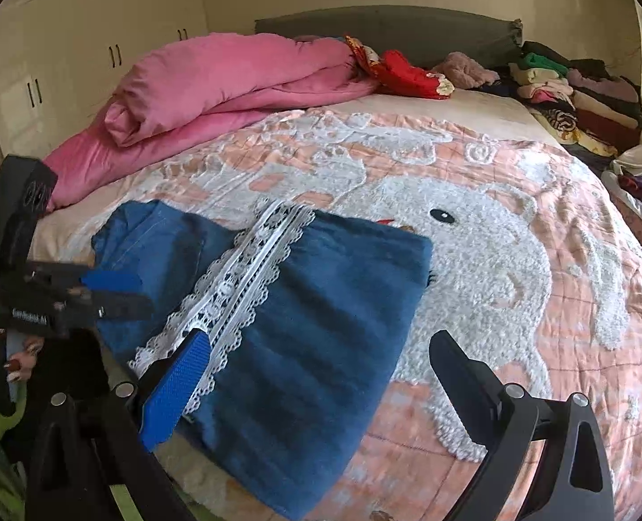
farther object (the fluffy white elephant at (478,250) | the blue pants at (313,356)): fluffy white elephant
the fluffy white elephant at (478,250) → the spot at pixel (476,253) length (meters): 0.007
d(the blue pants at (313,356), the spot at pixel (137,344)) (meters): 0.152
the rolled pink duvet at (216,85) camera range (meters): 0.493
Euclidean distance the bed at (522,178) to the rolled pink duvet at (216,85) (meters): 0.650
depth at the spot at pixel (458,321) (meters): 0.186
